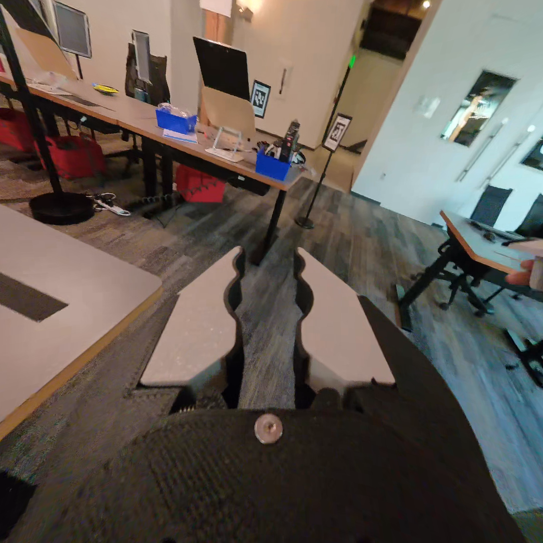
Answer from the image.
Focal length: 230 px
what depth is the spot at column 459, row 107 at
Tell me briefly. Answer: It's 3.15 m away.
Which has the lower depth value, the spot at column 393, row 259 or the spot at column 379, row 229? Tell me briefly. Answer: The spot at column 393, row 259 is the nearer one.
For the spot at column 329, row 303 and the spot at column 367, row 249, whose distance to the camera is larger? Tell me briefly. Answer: the spot at column 367, row 249
